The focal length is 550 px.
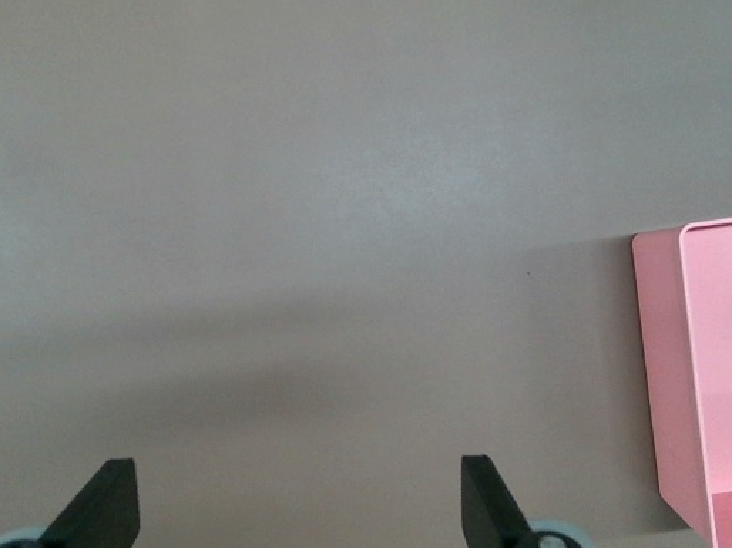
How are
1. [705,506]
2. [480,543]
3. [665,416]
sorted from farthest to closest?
[665,416]
[705,506]
[480,543]

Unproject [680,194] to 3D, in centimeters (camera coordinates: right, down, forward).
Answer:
(34.1, -8.7, 61.1)

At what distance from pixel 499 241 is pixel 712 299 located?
0.797 feet

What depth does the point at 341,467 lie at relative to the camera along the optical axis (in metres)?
0.610

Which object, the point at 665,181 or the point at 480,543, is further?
the point at 665,181

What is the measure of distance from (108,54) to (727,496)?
0.826m

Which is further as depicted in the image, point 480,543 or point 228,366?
point 228,366

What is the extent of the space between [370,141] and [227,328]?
0.254 meters

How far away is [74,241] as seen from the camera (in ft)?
1.897

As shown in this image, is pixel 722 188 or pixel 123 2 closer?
pixel 123 2

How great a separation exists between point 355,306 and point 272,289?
0.091 metres

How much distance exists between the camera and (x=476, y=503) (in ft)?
0.448

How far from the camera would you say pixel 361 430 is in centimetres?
60.8

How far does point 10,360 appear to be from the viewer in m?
0.582

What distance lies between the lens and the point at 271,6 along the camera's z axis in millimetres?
574

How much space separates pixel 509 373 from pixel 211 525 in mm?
369

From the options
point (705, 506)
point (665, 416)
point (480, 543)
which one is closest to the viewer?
point (480, 543)

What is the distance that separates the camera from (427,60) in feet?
1.924

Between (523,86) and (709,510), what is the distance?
17.80 inches

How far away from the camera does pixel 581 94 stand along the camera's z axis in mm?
598

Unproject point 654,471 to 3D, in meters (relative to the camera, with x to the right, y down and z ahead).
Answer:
(0.320, 0.220, 0.630)

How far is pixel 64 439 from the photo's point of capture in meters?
0.591

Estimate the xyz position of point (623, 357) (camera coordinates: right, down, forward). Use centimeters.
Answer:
(28.2, 9.2, 62.0)
